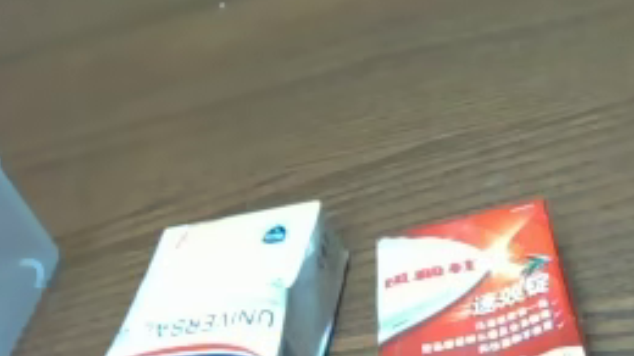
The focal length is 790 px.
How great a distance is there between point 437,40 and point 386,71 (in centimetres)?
3.9

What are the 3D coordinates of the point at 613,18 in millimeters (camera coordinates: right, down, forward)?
(167, -90, 425)

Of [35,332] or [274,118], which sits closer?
[35,332]

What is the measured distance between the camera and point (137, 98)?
568 mm

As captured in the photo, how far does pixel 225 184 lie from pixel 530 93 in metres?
0.172

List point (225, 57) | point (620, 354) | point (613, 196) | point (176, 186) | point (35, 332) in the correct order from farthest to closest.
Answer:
point (225, 57) > point (176, 186) > point (35, 332) > point (613, 196) > point (620, 354)

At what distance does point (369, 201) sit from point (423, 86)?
0.093 meters

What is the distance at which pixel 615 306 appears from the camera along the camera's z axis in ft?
0.932

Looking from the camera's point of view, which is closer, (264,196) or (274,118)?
(264,196)

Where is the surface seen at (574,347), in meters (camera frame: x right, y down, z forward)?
(0.081, 0.053, 0.242)

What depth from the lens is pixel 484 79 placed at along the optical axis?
1.403ft

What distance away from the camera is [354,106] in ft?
1.498

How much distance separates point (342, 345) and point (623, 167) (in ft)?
0.472

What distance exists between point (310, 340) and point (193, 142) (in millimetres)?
215

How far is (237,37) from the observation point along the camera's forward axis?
0.584 m

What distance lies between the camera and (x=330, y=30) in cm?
54.1

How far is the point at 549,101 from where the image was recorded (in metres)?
0.392

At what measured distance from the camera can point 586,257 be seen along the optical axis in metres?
0.308

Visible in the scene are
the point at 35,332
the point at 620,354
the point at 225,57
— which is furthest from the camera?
the point at 225,57

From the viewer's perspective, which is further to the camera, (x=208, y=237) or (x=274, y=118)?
(x=274, y=118)

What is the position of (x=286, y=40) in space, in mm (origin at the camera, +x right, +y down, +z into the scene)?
(-19, -96, 553)

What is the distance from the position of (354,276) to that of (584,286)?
10.2cm

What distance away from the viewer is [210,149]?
1.567ft
